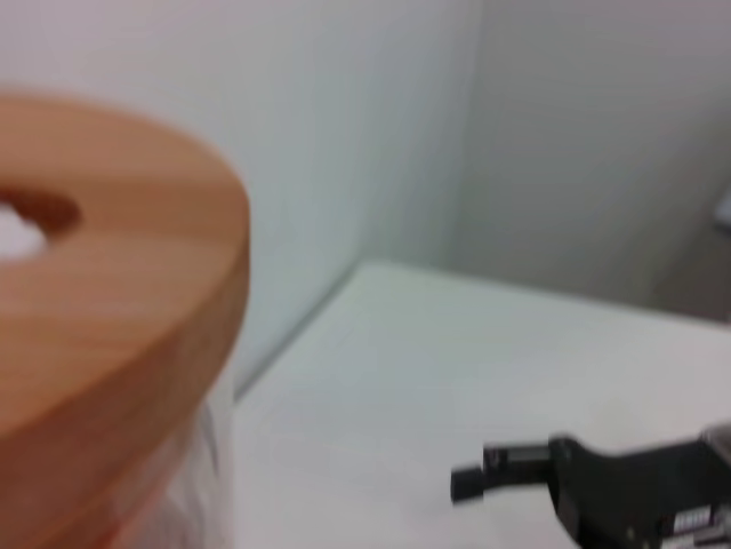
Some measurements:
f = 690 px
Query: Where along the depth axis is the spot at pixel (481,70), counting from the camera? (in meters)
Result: 1.223
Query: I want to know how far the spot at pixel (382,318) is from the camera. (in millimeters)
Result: 708
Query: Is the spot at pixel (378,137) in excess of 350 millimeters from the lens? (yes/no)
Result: yes
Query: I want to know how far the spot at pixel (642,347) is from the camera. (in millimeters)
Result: 686
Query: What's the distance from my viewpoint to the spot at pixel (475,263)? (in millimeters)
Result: 1402
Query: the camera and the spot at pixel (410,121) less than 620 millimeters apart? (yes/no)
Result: no
